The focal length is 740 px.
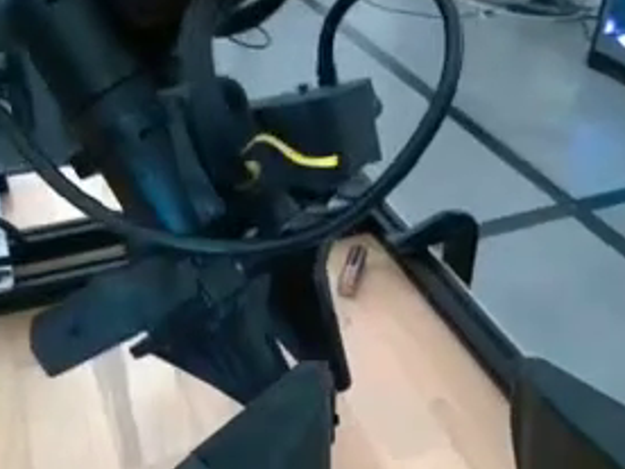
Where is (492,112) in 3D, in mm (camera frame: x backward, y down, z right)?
(-2784, -461, 684)

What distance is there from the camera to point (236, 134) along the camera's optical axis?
0.28 m

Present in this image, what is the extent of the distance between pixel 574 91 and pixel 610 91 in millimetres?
153

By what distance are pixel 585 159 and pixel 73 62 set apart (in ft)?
8.02

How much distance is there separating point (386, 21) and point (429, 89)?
2.613 feet

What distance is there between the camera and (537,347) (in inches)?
67.80

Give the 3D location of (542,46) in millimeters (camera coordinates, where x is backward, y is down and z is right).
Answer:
(-3346, -853, 1049)

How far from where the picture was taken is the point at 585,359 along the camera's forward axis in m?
1.69

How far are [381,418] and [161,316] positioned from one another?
0.838 ft

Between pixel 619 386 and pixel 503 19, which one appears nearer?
pixel 619 386

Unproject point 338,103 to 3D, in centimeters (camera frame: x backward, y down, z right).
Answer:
(-27.1, -4.7, 1.0)

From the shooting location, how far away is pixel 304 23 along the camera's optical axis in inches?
137.32

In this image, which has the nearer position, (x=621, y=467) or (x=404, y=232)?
(x=621, y=467)

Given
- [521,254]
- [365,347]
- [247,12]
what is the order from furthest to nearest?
1. [521,254]
2. [365,347]
3. [247,12]

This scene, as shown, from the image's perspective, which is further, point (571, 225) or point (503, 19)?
point (503, 19)

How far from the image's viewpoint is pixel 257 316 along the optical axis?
0.926ft

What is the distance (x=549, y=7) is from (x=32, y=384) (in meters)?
3.73

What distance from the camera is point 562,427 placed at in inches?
3.23

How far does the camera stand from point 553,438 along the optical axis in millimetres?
85

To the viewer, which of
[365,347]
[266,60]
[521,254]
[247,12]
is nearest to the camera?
[247,12]

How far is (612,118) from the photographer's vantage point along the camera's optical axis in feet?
9.08

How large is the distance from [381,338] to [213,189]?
26.4cm

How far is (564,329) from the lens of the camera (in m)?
1.78
